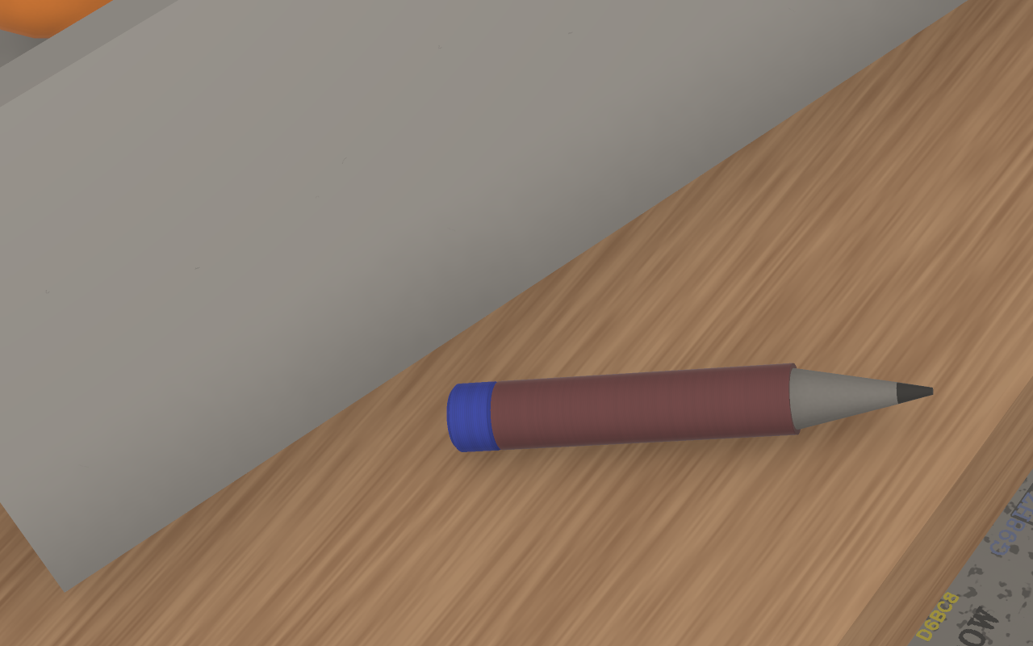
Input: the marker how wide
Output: About 15 millimeters
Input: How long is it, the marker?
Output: About 105 millimeters
